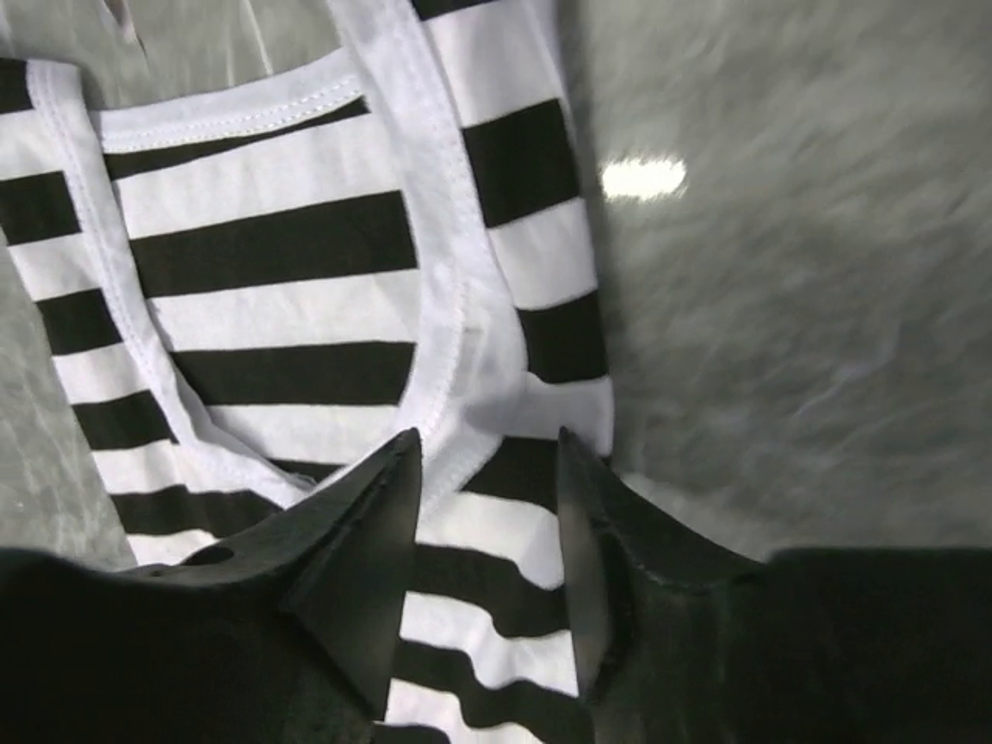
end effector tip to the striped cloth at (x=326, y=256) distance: 6.5 centimeters
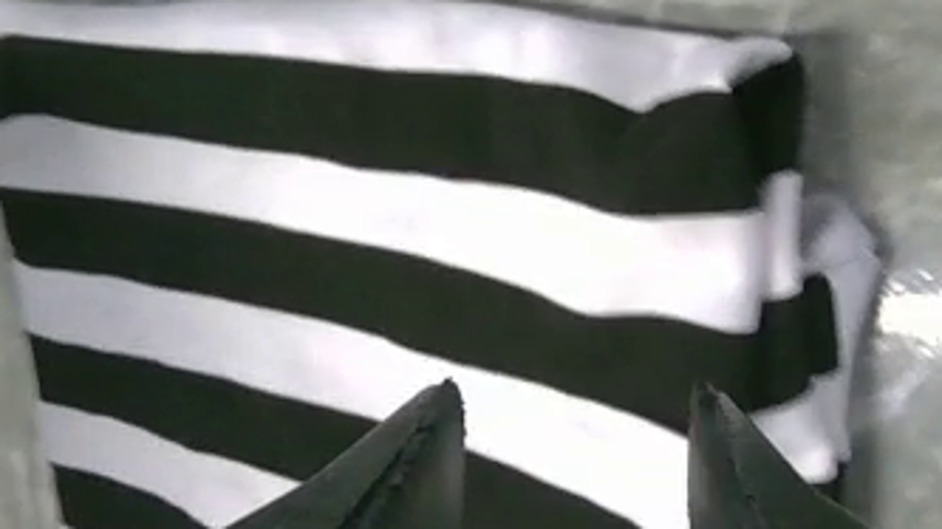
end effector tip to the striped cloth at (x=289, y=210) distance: 10.9 centimeters
